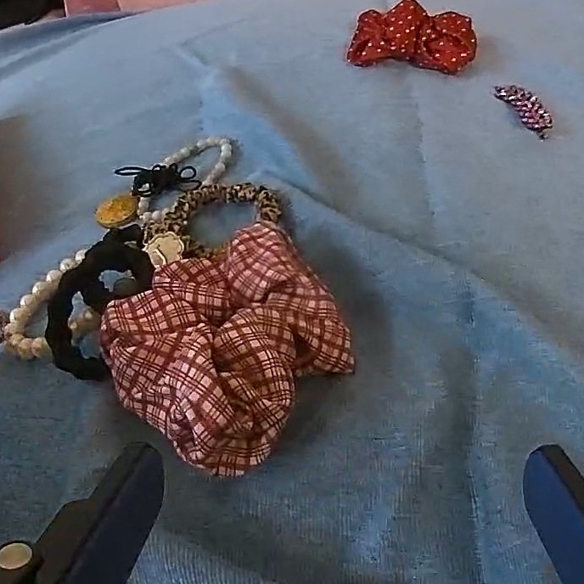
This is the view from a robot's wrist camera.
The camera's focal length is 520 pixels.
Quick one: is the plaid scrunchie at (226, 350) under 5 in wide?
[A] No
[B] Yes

B

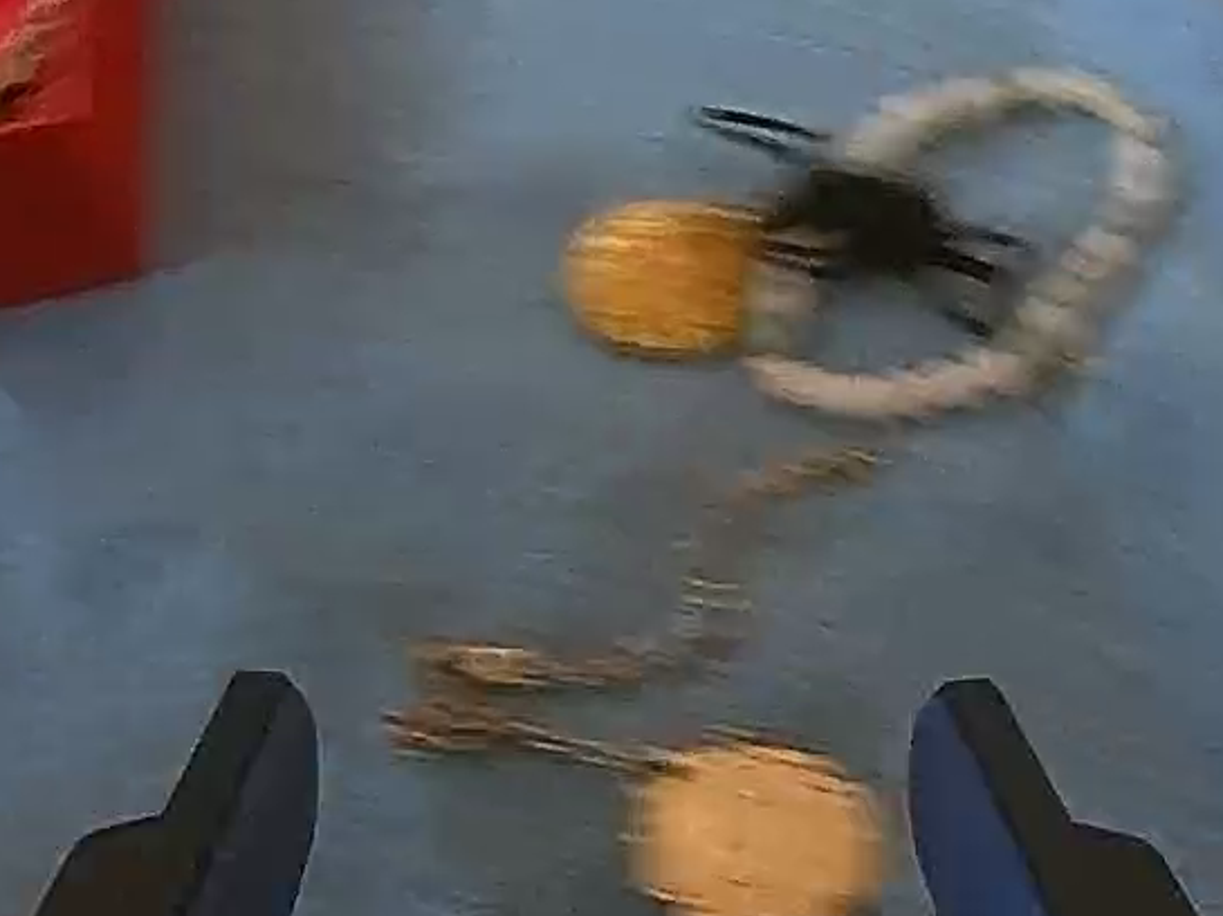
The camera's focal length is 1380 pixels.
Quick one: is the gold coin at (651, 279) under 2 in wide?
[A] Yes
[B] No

A

